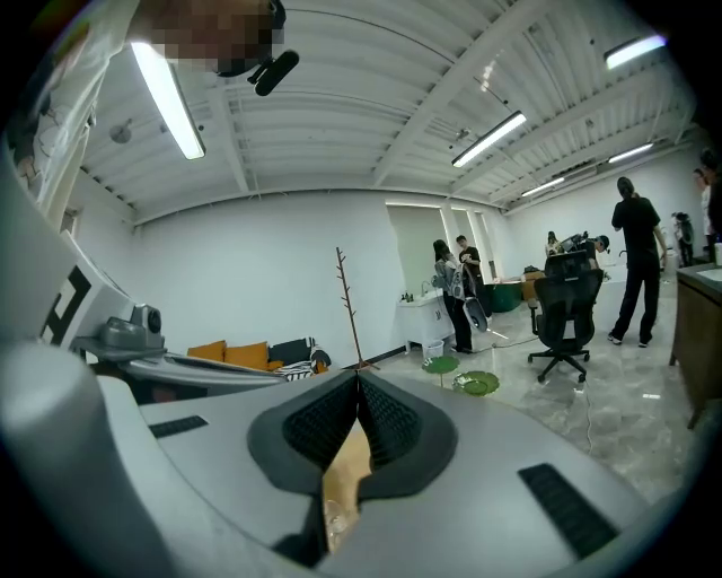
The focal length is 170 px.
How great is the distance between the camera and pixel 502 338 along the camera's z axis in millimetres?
2036

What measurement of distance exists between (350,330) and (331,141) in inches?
100.04

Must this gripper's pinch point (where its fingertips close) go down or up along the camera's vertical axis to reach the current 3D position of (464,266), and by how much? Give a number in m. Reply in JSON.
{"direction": "up", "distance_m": 0.317}

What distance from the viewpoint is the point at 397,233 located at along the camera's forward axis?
9.578 ft

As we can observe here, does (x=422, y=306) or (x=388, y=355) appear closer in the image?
(x=422, y=306)

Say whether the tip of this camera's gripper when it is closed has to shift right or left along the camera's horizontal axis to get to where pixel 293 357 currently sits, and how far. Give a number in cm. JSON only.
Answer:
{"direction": "left", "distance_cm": 81.2}

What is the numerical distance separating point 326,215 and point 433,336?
240.5 cm

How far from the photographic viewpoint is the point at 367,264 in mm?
2608

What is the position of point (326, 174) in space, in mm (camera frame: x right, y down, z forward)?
(-505, -1759, 2352)

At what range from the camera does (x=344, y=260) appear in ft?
8.173

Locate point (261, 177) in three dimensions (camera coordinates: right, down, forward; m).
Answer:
(-1.416, -1.587, 2.022)

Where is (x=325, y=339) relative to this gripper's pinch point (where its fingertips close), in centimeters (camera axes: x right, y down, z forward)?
(-45.9, 66.9, 218.1)

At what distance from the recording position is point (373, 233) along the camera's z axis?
2711 mm

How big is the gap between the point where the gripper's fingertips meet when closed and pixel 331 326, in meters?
2.311

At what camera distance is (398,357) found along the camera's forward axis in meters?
2.481

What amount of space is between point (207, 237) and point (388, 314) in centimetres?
291.2

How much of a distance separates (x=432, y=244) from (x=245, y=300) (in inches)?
131.09

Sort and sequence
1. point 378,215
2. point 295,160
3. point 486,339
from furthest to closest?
point 378,215 → point 486,339 → point 295,160

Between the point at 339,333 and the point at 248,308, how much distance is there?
1264 millimetres

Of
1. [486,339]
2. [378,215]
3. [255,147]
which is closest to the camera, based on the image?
[255,147]

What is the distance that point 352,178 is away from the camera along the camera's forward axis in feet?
8.144

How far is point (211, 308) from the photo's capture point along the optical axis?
180.2 cm

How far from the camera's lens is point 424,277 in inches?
117.00

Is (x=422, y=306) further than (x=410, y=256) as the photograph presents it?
No

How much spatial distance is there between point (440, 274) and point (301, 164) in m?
2.437

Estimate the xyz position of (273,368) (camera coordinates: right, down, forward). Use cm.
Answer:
(-99.8, 95.0, 176.3)

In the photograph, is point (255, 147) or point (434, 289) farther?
point (434, 289)
